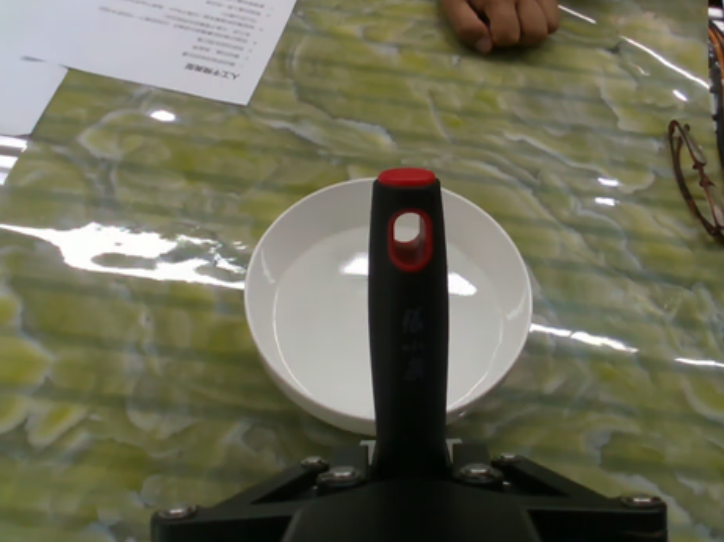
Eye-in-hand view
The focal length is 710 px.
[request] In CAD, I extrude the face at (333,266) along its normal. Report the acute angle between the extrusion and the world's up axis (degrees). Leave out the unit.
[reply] 32
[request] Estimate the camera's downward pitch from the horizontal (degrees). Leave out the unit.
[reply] 57
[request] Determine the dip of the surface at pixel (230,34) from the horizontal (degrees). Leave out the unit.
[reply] 1
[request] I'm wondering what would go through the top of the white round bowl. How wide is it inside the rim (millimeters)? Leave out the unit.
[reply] 174
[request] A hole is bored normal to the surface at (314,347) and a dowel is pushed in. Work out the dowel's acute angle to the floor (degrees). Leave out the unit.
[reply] 64
